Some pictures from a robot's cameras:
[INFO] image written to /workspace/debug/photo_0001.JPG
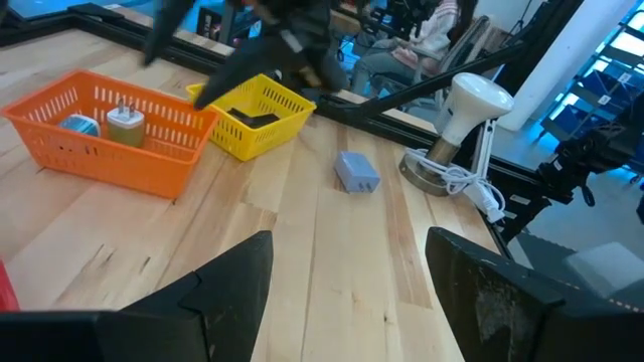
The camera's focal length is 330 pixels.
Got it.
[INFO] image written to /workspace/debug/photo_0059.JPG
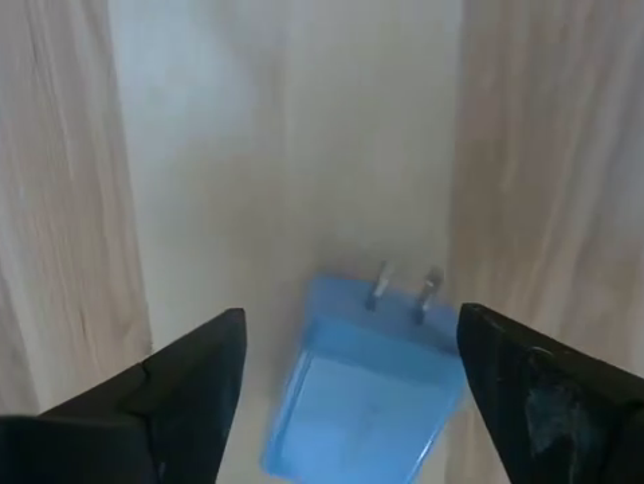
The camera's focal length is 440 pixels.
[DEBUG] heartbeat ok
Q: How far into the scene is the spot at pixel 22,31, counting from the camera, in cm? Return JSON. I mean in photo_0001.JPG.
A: {"answer_cm": 44.8}
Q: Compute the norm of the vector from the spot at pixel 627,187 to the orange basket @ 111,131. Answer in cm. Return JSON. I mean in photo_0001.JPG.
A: {"answer_cm": 575.1}
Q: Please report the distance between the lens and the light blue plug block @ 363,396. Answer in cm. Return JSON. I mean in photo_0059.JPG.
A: {"answer_cm": 11.1}
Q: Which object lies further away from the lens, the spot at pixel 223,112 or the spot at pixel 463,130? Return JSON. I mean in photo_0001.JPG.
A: {"answer": "spot at pixel 463,130"}
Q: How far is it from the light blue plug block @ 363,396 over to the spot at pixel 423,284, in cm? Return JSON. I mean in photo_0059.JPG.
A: {"answer_cm": 3.9}
